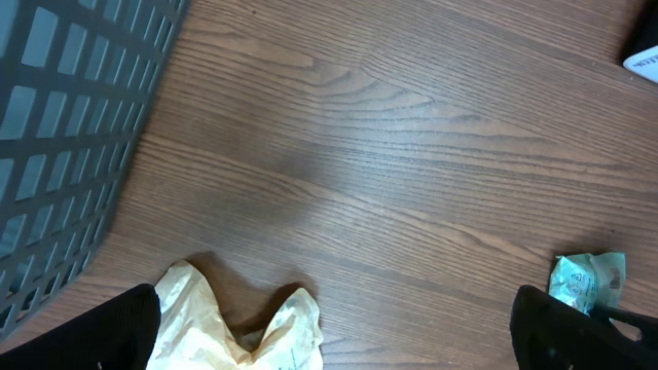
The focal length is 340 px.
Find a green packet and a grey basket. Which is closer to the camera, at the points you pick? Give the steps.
Green packet: pixel (588, 276), depth ≈ 37.9 cm
Grey basket: pixel (85, 47), depth ≈ 18.3 cm
Depths: 18.3 < 37.9
Closer: grey basket
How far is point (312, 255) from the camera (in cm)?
36.8
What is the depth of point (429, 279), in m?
0.379
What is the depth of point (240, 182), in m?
0.352
